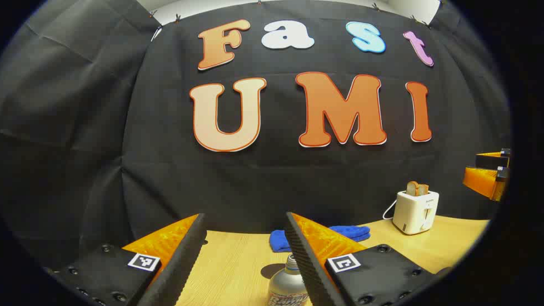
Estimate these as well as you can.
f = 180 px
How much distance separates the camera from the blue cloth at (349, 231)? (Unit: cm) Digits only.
54.4

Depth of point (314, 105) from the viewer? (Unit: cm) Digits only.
58.2

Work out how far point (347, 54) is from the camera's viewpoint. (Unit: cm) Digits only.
58.8

